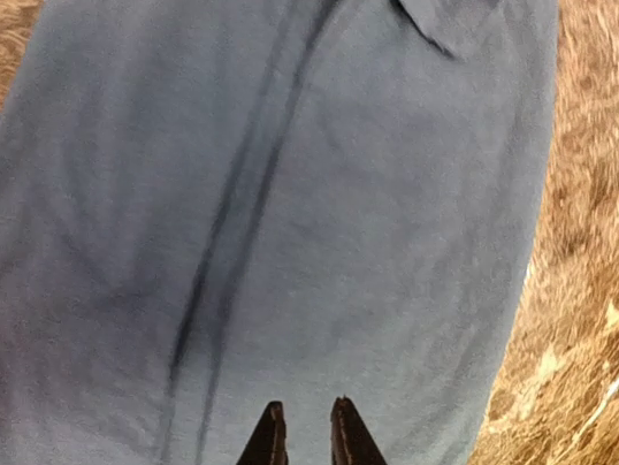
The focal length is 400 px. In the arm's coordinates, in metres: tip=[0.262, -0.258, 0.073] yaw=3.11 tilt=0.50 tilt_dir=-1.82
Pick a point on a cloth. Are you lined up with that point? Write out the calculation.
Cloth: at (260, 190)
Spot straight below the gripper: (291, 353)
Error right in the picture ≈ -0.011 m
Error up in the picture ≈ 0.065 m
Picture right, in the arm's axes = (cos(yaw), sin(yaw)) = (cos(3.11), sin(3.11)) = (-1.000, 0.032)
Picture up, in the arm's axes = (-sin(yaw), cos(yaw)) = (-0.032, -1.000)
Move = error right · picture right + error up · picture up = -0.011 · (-1.000, 0.032) + 0.065 · (-0.032, -1.000) = (0.009, -0.065) m
Target = tip + move = (0.262, -0.258) + (0.009, -0.065) = (0.271, -0.323) m
Length of the move = √(0.009² + (-0.065)²) = 0.066 m
Lined up (within 0.02 m)? 0.066 ≥ 0.02, so no
